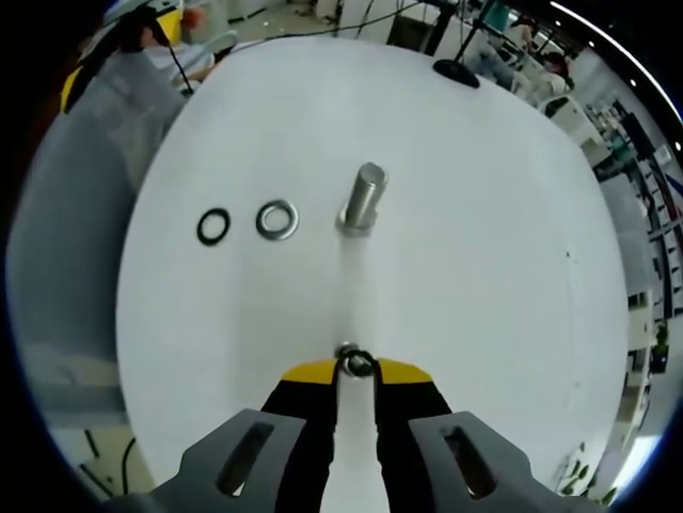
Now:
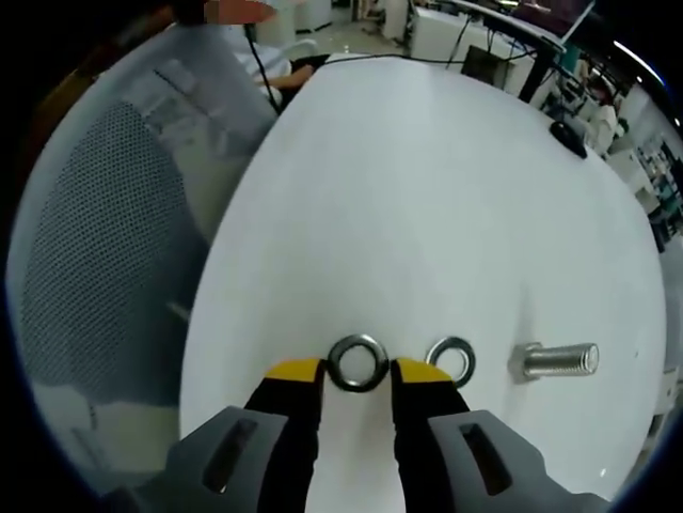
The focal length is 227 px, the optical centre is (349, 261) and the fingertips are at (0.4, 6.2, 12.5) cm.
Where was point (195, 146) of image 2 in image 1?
[132, 141]
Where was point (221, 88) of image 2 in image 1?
[149, 93]
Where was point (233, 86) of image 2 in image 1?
[157, 89]
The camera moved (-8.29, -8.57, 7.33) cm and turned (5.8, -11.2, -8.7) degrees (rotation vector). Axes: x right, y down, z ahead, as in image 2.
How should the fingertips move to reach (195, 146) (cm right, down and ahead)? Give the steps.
Match in image 1: (132, 141)
Lens distortion: too large to triangulate
Estimated depth ≈ 16.5 cm
Right of the camera ≈ -15.2 cm
Down from the camera ≈ -11.3 cm
From the fingertips = (right, down, depth) − fingertips = (-15.2, -11.3, 16.5) − (0.4, 6.2, 12.5) = (-15.6, -17.5, 4.0) cm
Would the fingertips close on that exact spot? no
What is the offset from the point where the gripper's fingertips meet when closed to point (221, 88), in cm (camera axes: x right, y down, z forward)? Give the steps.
Match in image 1: (149, 93)
Lens distortion: too large to triangulate
Estimated depth ≈ 14.4 cm
Right of the camera ≈ -12.3 cm
Down from the camera ≈ -16.7 cm
From the fingertips = (right, down, depth) − fingertips = (-12.3, -16.7, 14.4) − (0.4, 6.2, 12.5) = (-12.7, -22.9, 1.9) cm
Would the fingertips close on that exact spot? no
